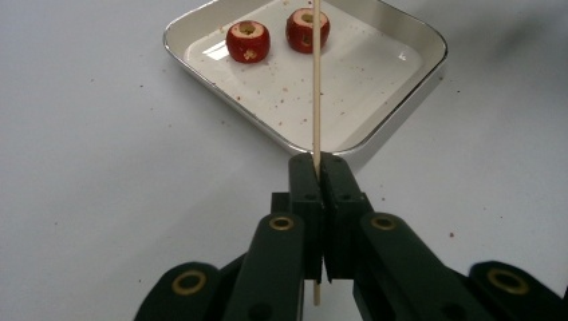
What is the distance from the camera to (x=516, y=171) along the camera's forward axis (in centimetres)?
16.6

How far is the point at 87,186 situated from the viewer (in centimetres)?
14.7

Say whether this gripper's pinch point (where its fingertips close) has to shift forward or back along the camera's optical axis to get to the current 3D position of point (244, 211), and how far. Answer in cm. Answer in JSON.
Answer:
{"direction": "forward", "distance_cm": 3.1}

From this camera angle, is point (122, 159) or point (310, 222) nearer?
point (310, 222)

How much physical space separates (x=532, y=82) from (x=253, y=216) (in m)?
0.223

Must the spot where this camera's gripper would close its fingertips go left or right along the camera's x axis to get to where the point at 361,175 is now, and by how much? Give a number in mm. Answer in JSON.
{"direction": "right", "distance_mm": 32}

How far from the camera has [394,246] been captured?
61 millimetres

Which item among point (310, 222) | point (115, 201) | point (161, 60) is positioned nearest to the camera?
point (310, 222)

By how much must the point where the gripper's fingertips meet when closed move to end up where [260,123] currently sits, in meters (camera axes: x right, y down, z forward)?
(-0.022, -0.027, 0.037)

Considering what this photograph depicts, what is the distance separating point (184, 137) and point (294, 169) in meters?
0.098

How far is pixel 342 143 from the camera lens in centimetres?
16.7

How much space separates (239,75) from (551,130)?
0.671ft

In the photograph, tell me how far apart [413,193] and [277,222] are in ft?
0.359

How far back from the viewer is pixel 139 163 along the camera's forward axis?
155mm

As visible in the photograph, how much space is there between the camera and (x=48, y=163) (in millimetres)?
152

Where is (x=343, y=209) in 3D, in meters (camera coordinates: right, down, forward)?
(0.015, 0.012, 0.073)

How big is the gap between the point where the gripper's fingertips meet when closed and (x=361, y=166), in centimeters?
5.9

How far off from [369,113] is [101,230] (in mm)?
158

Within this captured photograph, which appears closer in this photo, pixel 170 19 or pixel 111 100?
pixel 111 100

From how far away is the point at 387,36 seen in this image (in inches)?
8.83

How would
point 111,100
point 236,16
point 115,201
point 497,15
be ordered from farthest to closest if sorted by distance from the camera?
1. point 497,15
2. point 236,16
3. point 111,100
4. point 115,201

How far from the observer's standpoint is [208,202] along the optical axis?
14.6 cm

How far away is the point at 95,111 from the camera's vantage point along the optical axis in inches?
6.79

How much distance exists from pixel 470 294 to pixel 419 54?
206 millimetres

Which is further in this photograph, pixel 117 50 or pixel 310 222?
pixel 117 50

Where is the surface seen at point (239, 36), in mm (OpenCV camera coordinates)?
(-29, -79, 184)

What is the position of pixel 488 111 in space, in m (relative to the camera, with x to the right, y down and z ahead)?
(0.135, -0.033, 0.191)
